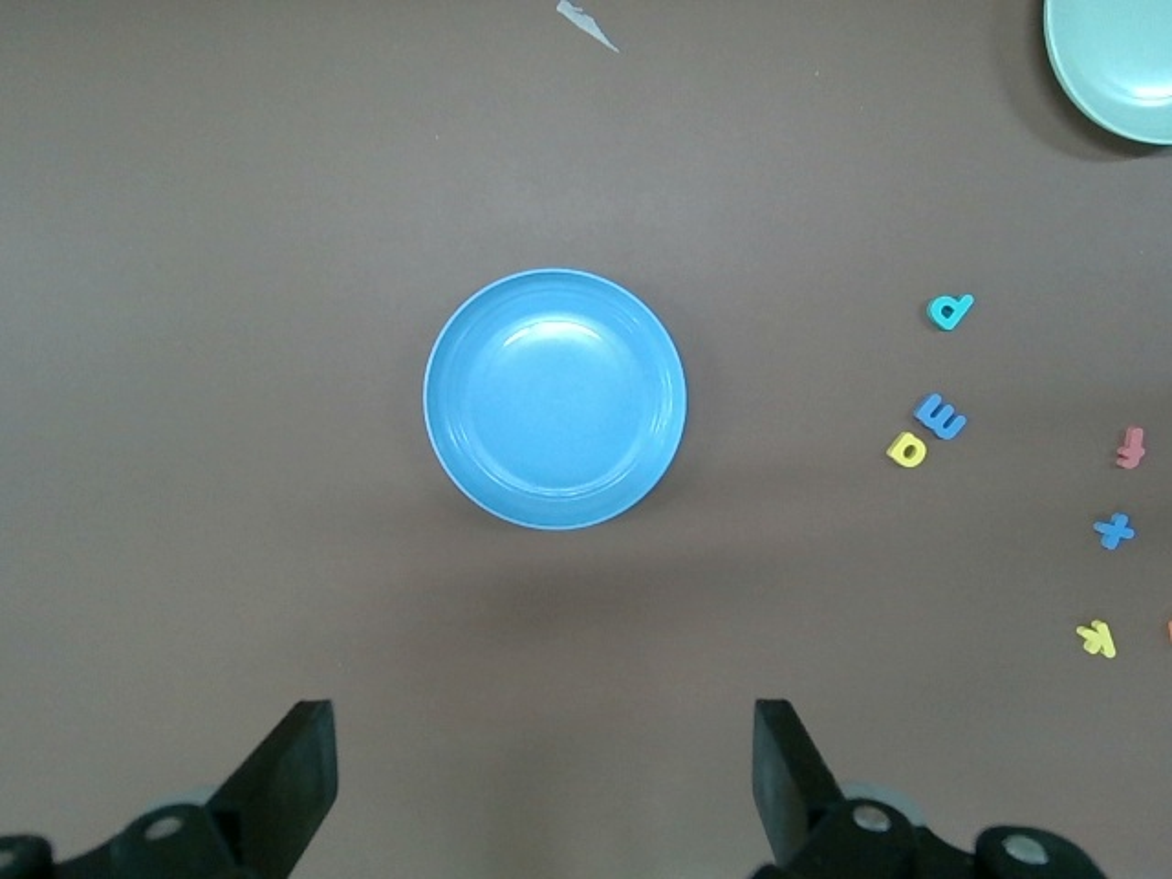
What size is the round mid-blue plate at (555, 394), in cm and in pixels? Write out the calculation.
True size ≈ 19.7 cm
Opposite edges: (423, 399), (685, 399)
Size in the image = 685 - 423 = 262 px
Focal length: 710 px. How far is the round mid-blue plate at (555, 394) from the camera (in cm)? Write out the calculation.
Depth = focal length * true size / size in the image = 710 * 19.7 / 262 = 53.4 cm
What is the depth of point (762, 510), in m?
0.576
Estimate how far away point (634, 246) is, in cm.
54.2
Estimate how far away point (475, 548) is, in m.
0.579
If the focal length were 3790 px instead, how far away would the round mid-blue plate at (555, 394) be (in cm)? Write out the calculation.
Depth = focal length * true size / size in the image = 3790 * 19.7 / 262 = 285.0 cm
